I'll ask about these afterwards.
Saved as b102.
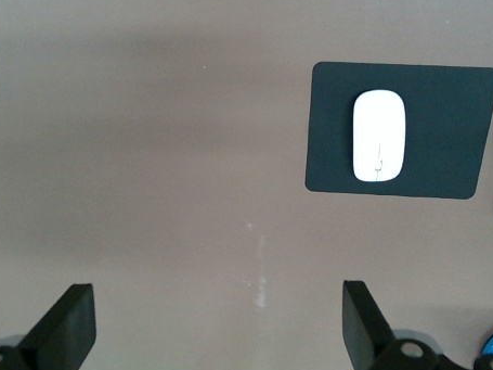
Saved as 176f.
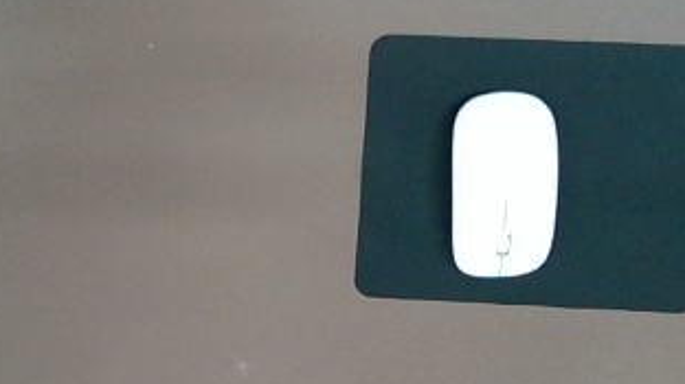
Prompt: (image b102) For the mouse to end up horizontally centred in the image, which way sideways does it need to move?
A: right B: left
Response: B

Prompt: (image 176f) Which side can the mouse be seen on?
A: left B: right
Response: B

